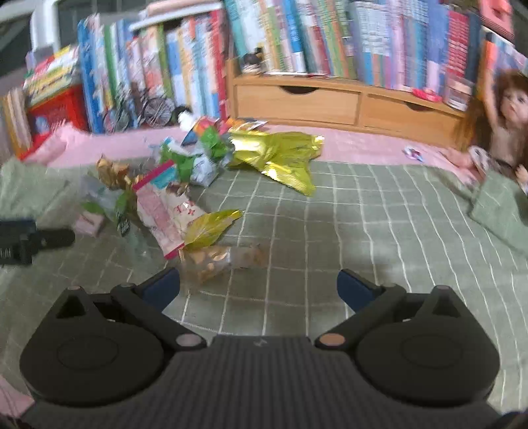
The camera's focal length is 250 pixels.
Estimate the yellow-green wrapper's real width, not how big it looks in the image.
27 millimeters
what is distance between the gold-green bag @ (280, 156) and the yellow-green wrapper @ (211, 226)
110 millimeters
Find the distance between the pink packet and the camera.
197 millimeters
Of the gold-green bag and the yellow-green wrapper, which one is farther from the camera?
The gold-green bag
